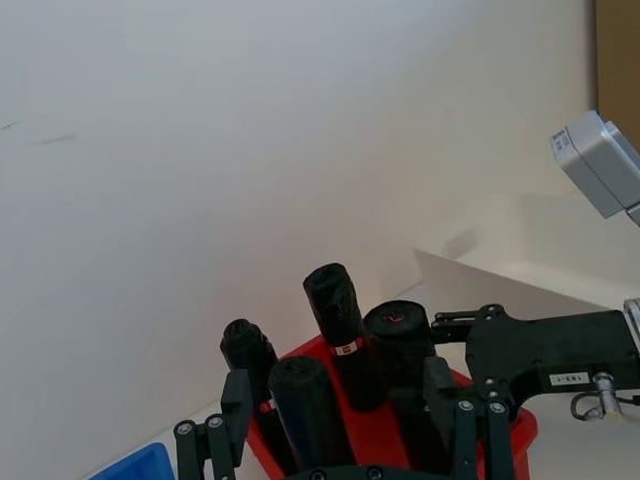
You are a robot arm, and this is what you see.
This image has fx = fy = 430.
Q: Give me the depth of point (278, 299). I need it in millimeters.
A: Estimated at 559 mm.
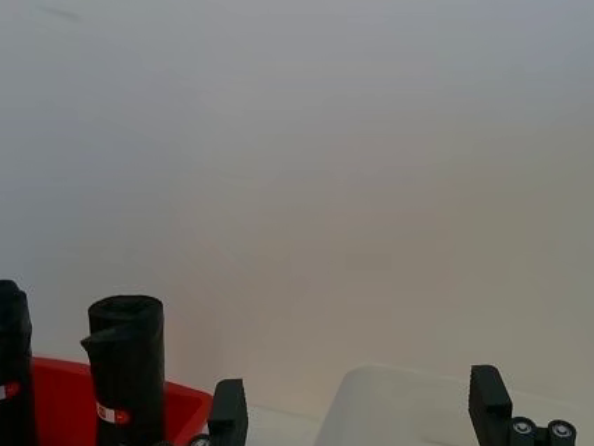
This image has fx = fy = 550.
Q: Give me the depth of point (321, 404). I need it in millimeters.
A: Estimated at 532 mm.
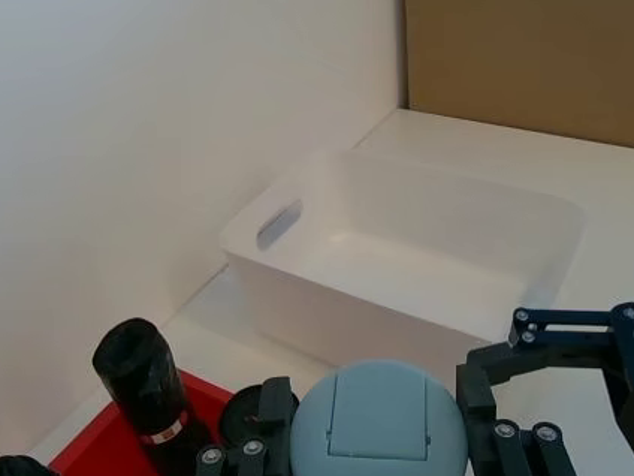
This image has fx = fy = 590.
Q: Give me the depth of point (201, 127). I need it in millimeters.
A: Estimated at 607 mm.
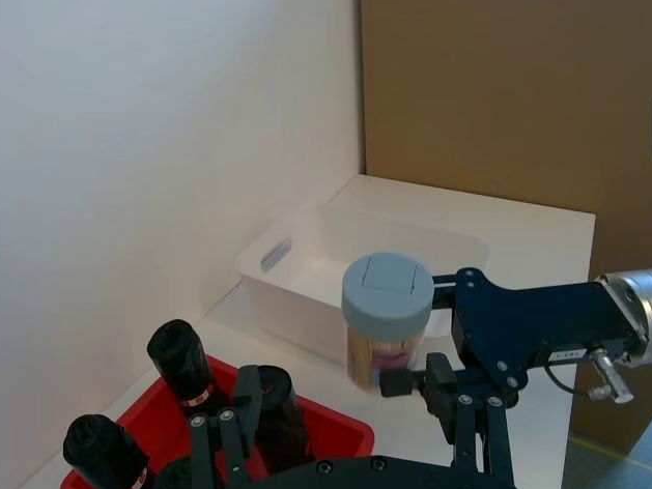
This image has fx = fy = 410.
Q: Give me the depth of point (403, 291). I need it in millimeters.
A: Estimated at 227 mm.
